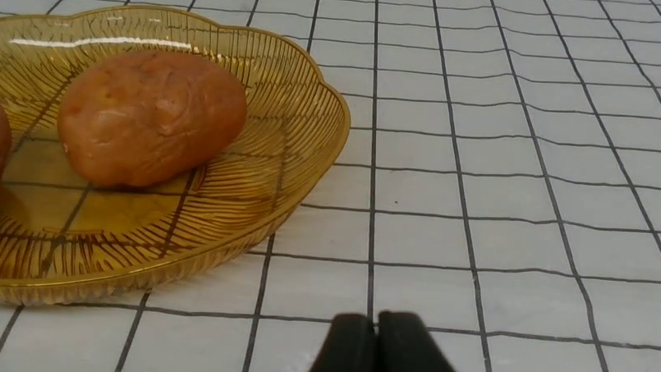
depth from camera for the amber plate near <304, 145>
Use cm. 40.8 cm
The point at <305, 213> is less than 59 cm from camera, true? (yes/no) Yes
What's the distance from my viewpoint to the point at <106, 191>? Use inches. 15.2 in
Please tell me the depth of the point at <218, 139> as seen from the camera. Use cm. 38.5 cm
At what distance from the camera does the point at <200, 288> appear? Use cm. 33.2 cm
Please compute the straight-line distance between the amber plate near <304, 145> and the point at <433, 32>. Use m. 0.218 m
